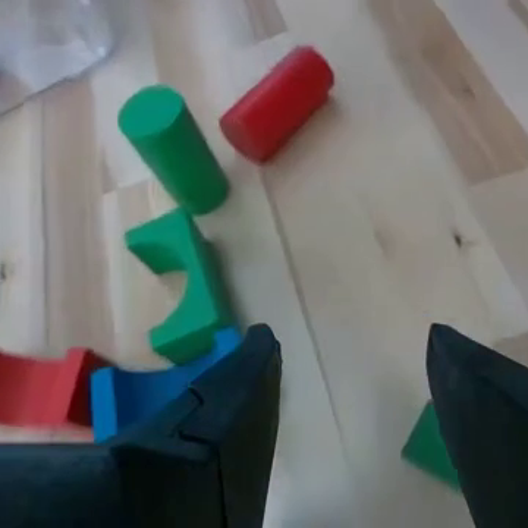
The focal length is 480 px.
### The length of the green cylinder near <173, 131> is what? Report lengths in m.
0.064 metres

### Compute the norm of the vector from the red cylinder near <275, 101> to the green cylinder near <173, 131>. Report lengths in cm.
6.3 centimetres

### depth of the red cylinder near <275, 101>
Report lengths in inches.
9.4 inches

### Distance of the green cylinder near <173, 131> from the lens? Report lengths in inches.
7.8 inches

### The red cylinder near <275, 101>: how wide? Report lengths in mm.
31 millimetres

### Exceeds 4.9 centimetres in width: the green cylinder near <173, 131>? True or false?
false

